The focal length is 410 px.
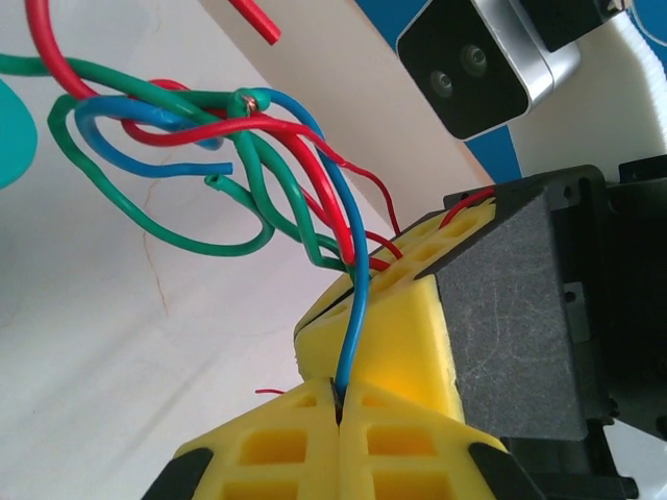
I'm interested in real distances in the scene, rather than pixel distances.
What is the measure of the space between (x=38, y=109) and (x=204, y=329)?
0.633 feet

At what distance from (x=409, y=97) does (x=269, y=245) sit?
290 millimetres

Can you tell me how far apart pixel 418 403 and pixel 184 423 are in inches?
8.37

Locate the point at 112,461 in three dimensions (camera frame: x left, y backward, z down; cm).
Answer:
(11.9, -21.7, 11.4)

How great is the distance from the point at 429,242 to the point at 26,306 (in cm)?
23.0

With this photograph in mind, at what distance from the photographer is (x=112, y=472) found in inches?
8.45

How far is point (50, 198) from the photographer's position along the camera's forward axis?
10.26 inches

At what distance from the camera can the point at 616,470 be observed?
273 millimetres

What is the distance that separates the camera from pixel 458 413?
0.085 m

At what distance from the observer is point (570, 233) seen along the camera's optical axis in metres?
0.103

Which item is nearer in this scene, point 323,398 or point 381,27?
point 323,398

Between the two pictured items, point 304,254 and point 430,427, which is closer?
point 430,427

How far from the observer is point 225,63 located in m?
0.470

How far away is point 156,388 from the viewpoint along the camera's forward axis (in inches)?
9.86

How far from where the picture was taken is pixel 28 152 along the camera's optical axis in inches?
6.24

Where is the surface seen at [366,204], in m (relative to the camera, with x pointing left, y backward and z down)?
(-0.042, -0.533, -0.058)

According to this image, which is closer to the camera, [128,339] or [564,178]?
[564,178]

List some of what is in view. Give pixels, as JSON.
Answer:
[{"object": "cables", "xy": [356, 307]}]
